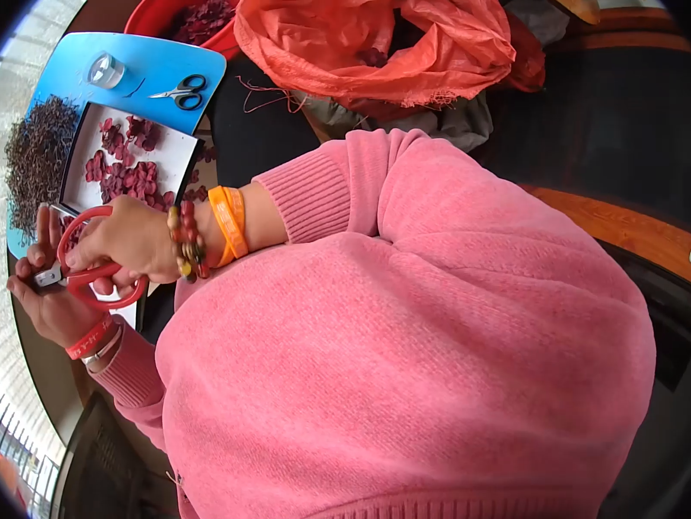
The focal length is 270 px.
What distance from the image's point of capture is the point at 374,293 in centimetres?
10.3

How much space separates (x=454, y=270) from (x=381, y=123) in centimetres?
62.5

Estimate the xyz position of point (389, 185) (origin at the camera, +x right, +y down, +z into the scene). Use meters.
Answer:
(0.034, -0.058, 0.199)

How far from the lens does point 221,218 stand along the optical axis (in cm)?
16.9

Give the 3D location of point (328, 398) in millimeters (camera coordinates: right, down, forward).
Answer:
(-8, 58, 101)

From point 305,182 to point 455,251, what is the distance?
126mm

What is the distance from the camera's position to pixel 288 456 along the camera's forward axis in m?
0.107

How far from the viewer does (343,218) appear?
21.8cm

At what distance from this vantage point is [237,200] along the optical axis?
0.178m

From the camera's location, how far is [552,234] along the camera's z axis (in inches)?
3.93

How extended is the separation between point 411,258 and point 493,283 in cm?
4.3

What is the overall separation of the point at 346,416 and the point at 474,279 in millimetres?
84

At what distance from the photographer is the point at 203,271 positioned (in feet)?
0.588

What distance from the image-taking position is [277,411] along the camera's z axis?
0.355 feet

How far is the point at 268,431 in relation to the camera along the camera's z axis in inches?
4.58

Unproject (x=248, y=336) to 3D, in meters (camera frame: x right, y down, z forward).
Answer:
(-0.046, 0.037, 0.117)

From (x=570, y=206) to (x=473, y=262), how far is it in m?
0.682

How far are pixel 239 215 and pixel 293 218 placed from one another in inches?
1.59
